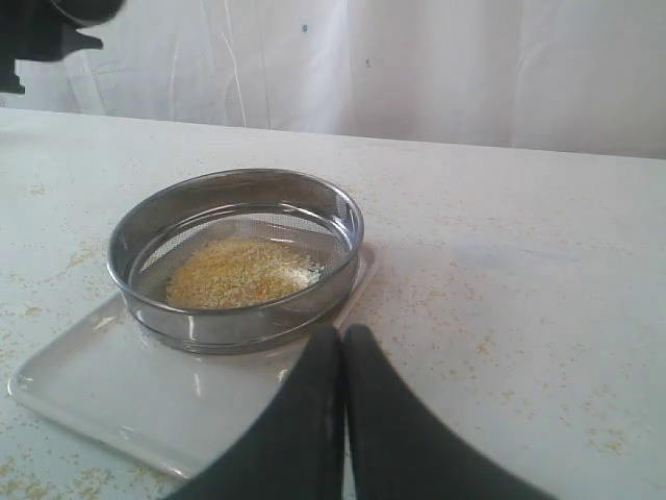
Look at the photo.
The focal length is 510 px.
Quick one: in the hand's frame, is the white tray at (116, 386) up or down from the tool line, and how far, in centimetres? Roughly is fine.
15 centimetres down.
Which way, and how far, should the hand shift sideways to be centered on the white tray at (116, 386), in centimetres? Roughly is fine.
15 centimetres to the left.
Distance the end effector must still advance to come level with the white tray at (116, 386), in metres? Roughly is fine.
0.19 metres.
